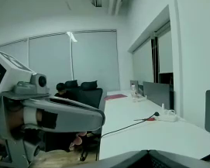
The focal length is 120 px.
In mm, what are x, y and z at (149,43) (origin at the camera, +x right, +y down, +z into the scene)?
(727, -707, 1855)

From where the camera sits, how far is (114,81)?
3166 millimetres

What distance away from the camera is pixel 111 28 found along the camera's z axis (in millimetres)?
3100

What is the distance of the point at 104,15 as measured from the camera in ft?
10.152

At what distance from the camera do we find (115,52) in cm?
314.0

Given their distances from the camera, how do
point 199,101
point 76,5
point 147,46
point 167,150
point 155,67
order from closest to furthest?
1. point 167,150
2. point 199,101
3. point 155,67
4. point 147,46
5. point 76,5

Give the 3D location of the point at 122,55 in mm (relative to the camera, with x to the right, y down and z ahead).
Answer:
(450, -771, 3118)

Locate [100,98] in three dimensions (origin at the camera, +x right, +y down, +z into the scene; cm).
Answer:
(-8.7, 26.0, 214.2)

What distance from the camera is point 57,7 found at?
3.102 m

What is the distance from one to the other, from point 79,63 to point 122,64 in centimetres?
110.5

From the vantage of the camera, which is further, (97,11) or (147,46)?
(97,11)

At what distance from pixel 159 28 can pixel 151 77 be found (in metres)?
0.824

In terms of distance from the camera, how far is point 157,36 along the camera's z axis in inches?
63.03

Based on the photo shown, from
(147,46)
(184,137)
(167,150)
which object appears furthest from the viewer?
(147,46)

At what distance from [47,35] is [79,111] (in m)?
3.605

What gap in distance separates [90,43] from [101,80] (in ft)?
3.244

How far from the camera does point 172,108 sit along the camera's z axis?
910 millimetres

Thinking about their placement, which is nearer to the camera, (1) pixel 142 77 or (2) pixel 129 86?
(1) pixel 142 77

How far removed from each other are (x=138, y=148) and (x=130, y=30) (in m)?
2.817

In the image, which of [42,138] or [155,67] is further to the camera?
[155,67]

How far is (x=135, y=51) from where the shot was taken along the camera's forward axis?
2.735 m

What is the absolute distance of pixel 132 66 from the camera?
122.52 inches

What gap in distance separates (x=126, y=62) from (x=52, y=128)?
3.101 metres
